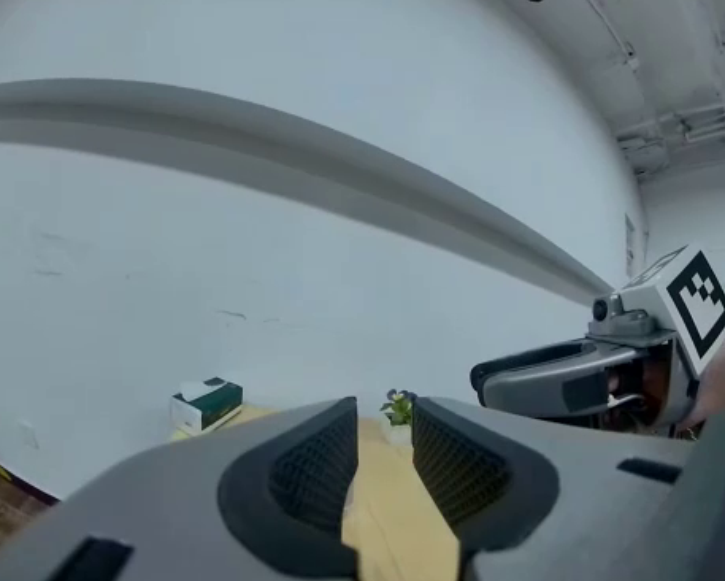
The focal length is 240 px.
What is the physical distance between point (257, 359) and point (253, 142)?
0.610 m

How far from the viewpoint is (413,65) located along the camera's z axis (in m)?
0.564

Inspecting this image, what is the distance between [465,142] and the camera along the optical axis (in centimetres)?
63.6

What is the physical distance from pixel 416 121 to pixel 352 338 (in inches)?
26.00

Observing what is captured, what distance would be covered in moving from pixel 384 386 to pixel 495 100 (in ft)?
3.705

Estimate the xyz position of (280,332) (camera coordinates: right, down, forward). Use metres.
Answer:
(-0.229, 0.117, 0.648)

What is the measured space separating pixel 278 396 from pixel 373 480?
0.354 metres

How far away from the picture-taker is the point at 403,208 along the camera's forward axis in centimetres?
75.5

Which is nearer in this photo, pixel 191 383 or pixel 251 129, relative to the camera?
pixel 191 383

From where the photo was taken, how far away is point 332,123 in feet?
1.643

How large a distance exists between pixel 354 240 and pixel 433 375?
1.815ft

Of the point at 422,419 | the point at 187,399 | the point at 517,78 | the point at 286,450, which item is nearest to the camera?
the point at 286,450

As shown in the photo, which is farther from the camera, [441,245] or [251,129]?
[441,245]

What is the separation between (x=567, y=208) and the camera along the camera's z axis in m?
0.868

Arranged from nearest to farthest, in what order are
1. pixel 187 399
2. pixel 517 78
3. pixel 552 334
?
pixel 187 399, pixel 517 78, pixel 552 334

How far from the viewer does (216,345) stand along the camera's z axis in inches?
23.27

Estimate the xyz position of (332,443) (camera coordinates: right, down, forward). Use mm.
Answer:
(-13, 63, 90)

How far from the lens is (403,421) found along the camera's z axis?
54.6 cm

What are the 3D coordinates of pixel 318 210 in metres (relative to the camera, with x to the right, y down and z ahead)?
(-0.129, -0.230, 0.665)

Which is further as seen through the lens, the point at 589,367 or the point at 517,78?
the point at 517,78

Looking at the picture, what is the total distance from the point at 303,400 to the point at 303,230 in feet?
1.616

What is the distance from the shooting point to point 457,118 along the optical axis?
0.624m

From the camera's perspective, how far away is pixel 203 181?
0.557 meters
